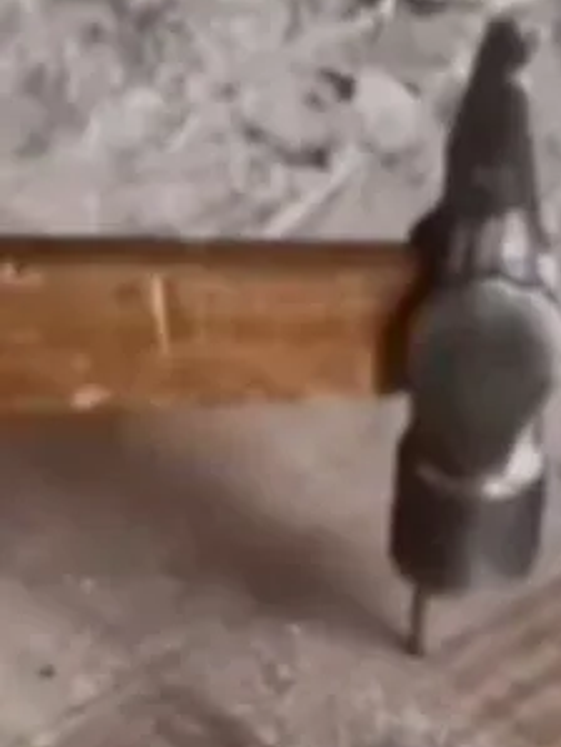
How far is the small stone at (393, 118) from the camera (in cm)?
243.0
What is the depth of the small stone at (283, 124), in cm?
240.6
